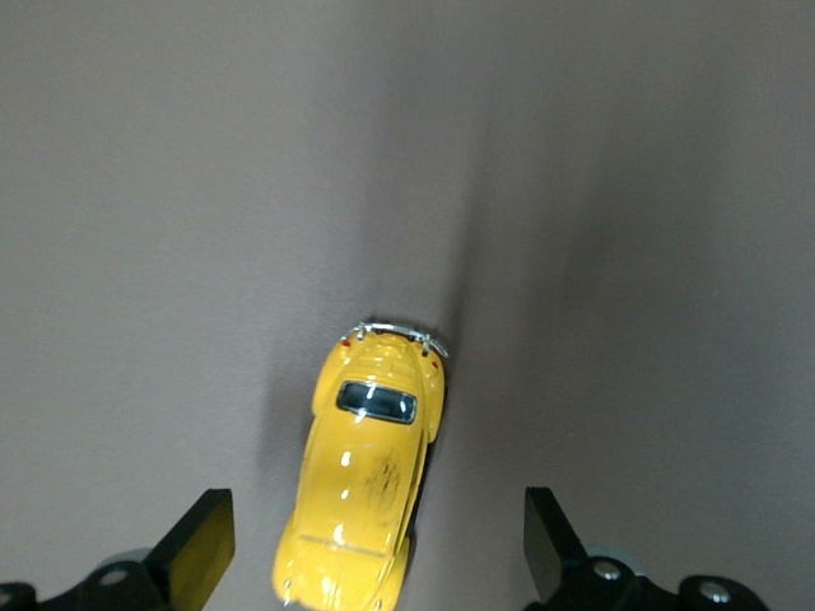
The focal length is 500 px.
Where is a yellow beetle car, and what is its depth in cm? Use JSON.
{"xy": [377, 404], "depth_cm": 16.8}
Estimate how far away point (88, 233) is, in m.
0.19
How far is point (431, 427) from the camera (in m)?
0.18
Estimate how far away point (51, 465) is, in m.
0.20
